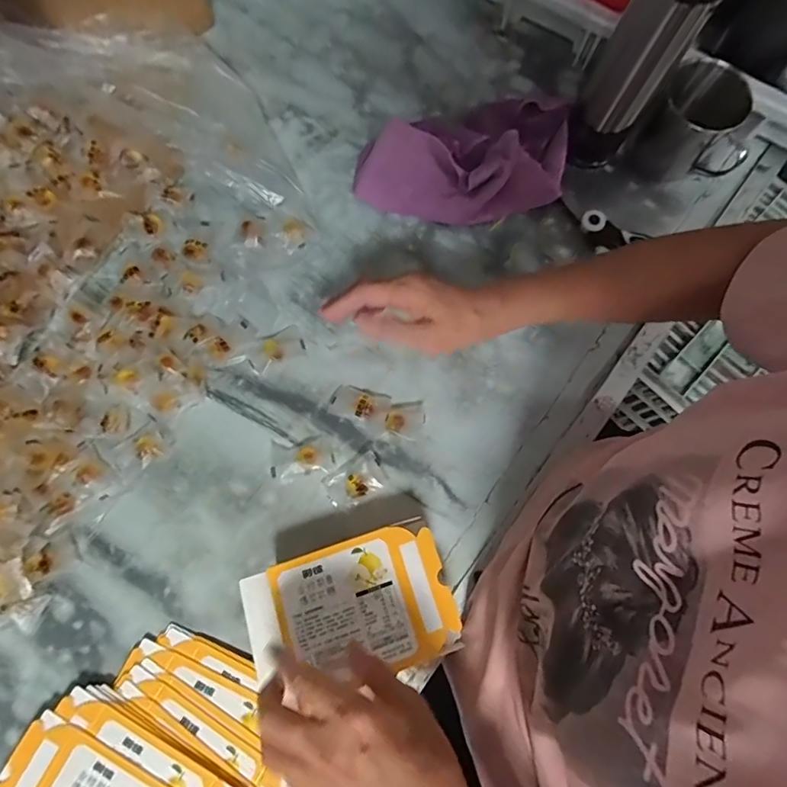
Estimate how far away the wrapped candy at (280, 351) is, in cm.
44.5
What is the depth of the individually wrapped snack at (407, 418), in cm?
43.3
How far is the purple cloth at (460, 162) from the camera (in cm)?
48.3
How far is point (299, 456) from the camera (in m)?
0.414
